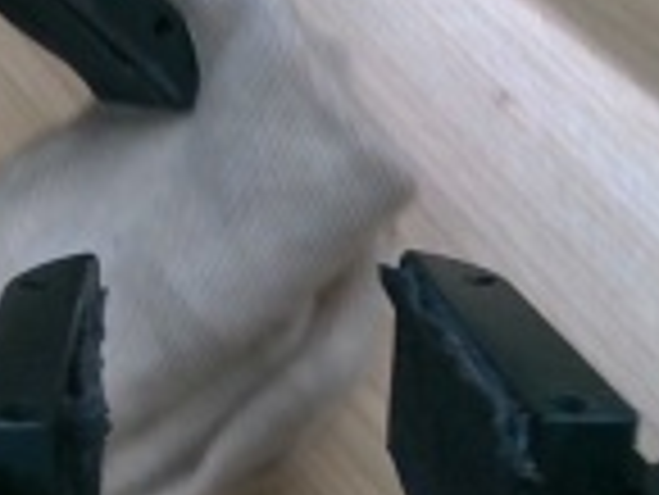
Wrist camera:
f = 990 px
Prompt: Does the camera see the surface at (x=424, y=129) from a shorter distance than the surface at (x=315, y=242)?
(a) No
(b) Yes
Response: (a)

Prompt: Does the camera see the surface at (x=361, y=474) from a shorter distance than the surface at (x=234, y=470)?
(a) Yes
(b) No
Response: (b)

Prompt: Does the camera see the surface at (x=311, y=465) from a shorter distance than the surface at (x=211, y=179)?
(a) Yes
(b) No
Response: (b)

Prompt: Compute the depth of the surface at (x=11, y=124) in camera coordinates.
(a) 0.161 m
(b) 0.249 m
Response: (a)

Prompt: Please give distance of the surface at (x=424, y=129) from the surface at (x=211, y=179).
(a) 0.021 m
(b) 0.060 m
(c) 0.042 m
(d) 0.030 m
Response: (b)

